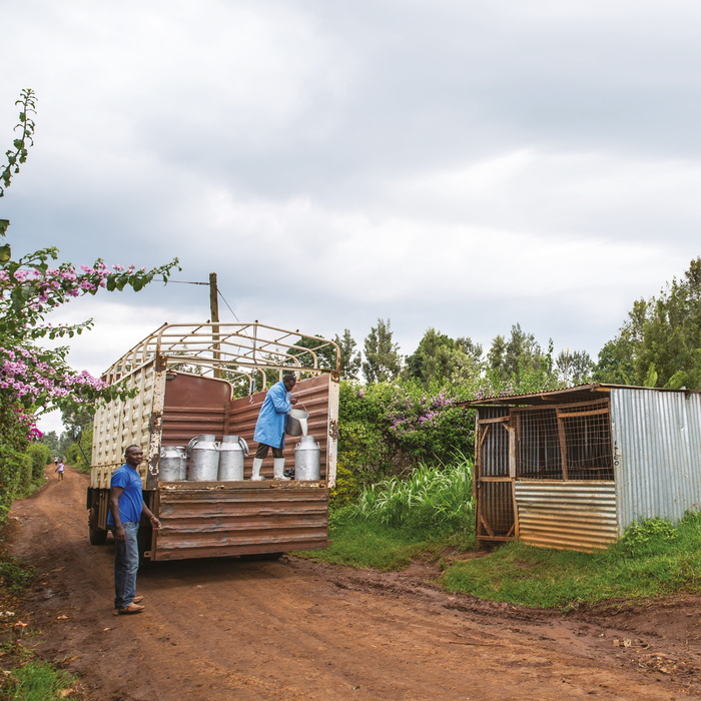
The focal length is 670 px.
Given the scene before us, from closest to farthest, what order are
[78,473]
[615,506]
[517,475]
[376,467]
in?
[615,506] → [517,475] → [376,467] → [78,473]

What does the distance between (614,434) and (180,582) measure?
5.75m

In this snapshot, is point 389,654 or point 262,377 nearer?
point 389,654

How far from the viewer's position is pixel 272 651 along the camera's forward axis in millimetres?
5363

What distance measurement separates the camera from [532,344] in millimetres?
41562

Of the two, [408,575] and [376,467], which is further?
[376,467]

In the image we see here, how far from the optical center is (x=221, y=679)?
4703 millimetres

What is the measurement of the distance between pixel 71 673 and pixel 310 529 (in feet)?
13.4

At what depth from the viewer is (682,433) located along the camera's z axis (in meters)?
9.11

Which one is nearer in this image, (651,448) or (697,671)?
(697,671)

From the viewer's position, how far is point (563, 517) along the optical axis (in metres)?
8.98

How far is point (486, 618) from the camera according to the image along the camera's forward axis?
676 cm

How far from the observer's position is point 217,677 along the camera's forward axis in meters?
4.75

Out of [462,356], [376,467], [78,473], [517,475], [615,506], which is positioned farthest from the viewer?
[78,473]

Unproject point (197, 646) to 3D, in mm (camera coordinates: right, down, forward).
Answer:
(-1268, 2457, 5555)

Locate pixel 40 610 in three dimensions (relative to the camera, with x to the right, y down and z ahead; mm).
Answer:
(-3321, 2784, 7168)

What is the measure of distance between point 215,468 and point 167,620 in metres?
2.54

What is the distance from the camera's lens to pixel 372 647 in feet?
18.0

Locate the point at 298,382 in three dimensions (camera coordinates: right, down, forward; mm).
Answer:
(-770, 471, 9992)

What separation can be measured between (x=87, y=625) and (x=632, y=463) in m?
6.55

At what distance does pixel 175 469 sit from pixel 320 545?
214 cm

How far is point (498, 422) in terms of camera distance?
1062 centimetres

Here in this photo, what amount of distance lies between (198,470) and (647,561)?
5494 millimetres
